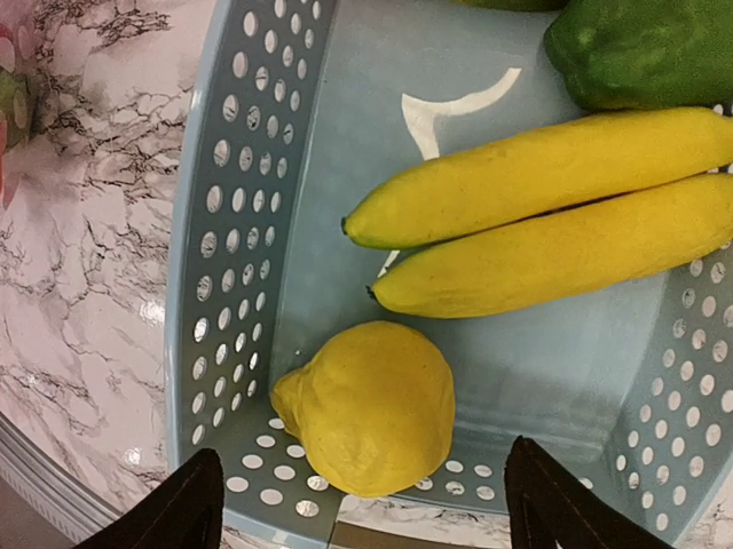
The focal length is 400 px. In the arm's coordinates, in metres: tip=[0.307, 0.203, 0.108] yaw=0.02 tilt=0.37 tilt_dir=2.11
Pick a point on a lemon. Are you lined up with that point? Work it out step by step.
Lemon: pixel (367, 405)
Spot straight below the gripper: (375, 424)
Gap right in the image ≈ -0.003 m
Gap up in the image ≈ 0.005 m
Image right, in the arm's axes = (cos(yaw), sin(yaw)) = (cos(0.02), sin(0.02)) = (1.000, 0.020)
Image up, in the arm's axes = (-sin(yaw), cos(yaw)) = (-0.020, 1.000)
Move = gap right * image right + gap up * image up = -0.003 * (1.000, 0.020) + 0.005 * (-0.020, 1.000) = (-0.003, 0.005) m
Goal = tip + move = (0.307, 0.203) + (-0.003, 0.005) = (0.304, 0.208) m
Length of the move = sqrt((-0.003)^2 + 0.005^2) = 0.006 m
Lined up (within 0.02 m)? 0.006 < 0.02, so yes
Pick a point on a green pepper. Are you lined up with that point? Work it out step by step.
Green pepper: pixel (641, 47)
Spot straight below the gripper: (375, 424)
Gap right in the image ≈ 0.094 m
Gap up in the image ≈ 0.126 m
Image right, in the arm's axes = (cos(yaw), sin(yaw)) = (cos(0.02), sin(0.02)) = (1.000, 0.020)
Image up, in the arm's axes = (-sin(yaw), cos(yaw)) = (-0.020, 1.000)
Move = gap right * image right + gap up * image up = 0.094 * (1.000, 0.020) + 0.126 * (-0.020, 1.000) = (0.091, 0.128) m
Goal = tip + move = (0.307, 0.203) + (0.091, 0.128) = (0.398, 0.331) m
Length of the move = sqrt(0.091^2 + 0.128^2) = 0.157 m
Lined up (within 0.02 m)? 0.157 >= 0.02, so no
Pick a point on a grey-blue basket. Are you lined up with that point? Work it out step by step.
Grey-blue basket: pixel (228, 228)
Spot straight below the gripper: (375, 424)
Gap right in the image ≈ -0.053 m
Gap up in the image ≈ 0.062 m
Image right, in the arm's axes = (cos(yaw), sin(yaw)) = (cos(0.02), sin(0.02)) = (1.000, 0.020)
Image up, in the arm's axes = (-sin(yaw), cos(yaw)) = (-0.020, 1.000)
Move = gap right * image right + gap up * image up = -0.053 * (1.000, 0.020) + 0.062 * (-0.020, 1.000) = (-0.054, 0.061) m
Goal = tip + move = (0.307, 0.203) + (-0.054, 0.061) = (0.253, 0.264) m
Length of the move = sqrt((-0.054)^2 + 0.061^2) = 0.081 m
Lined up (within 0.02 m)? 0.081 >= 0.02, so no
